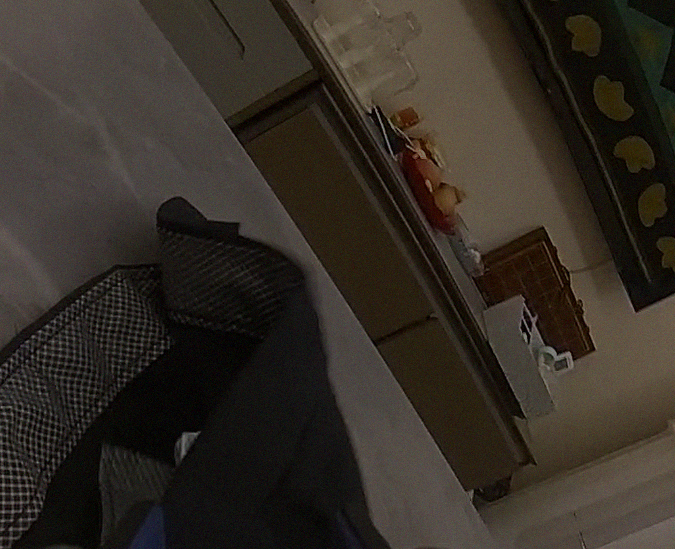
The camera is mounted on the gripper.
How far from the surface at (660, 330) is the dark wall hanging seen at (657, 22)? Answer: 100 centimeters
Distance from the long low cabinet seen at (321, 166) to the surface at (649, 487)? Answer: 146 centimeters
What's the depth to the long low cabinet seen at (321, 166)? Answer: 151 centimeters
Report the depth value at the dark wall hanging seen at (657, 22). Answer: 160 centimeters
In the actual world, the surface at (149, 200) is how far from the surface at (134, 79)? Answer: 11 centimeters
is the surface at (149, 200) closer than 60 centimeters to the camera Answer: yes
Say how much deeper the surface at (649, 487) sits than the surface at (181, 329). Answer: 172 centimeters
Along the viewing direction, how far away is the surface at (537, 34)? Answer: 166 centimeters
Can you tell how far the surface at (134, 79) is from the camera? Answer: 47 centimeters
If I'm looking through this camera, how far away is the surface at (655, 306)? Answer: 212 centimeters
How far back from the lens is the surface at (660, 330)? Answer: 215 centimeters
